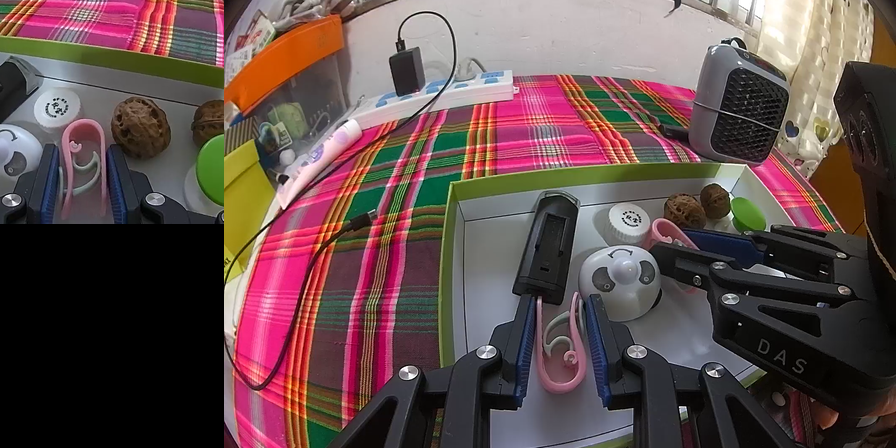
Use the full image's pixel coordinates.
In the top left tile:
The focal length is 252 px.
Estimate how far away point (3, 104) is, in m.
0.15
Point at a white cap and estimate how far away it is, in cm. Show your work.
Location: (57, 109)
Edge pixels: (37, 124), (74, 92)
Size in pixels = sqrt((74 - 37)^2 + (124 - 92)^2) = 49 px
Real size ≈ 2.7 cm
Depth = focal length * real size / size in pixels = 252 * 2.7 / 49 = 13.9 cm
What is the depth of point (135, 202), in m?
0.08
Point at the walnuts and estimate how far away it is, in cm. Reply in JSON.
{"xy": [141, 128], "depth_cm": 11.2}
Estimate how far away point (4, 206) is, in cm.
7.4
